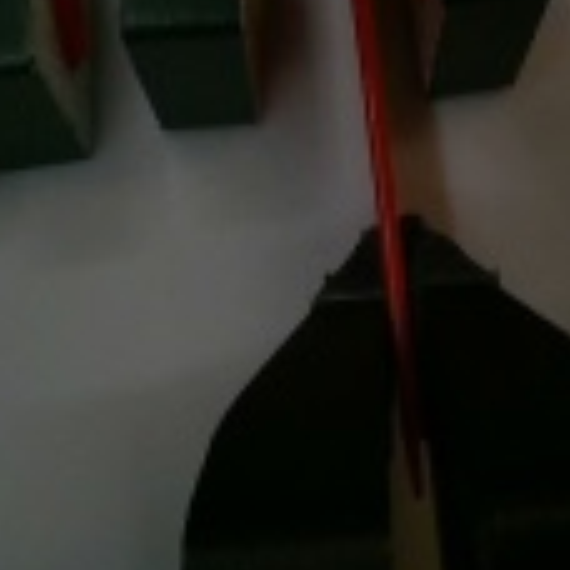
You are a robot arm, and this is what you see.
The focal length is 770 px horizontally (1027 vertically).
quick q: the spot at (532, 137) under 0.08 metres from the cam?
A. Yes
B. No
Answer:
B. No
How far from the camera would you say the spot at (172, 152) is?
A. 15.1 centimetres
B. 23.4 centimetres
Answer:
A. 15.1 centimetres
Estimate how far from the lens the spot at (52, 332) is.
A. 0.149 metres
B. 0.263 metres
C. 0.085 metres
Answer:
A. 0.149 metres
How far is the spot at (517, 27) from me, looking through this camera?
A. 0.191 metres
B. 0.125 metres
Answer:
B. 0.125 metres
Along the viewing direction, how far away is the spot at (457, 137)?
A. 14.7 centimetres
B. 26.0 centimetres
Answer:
A. 14.7 centimetres
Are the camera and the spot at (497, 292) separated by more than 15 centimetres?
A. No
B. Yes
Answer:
A. No
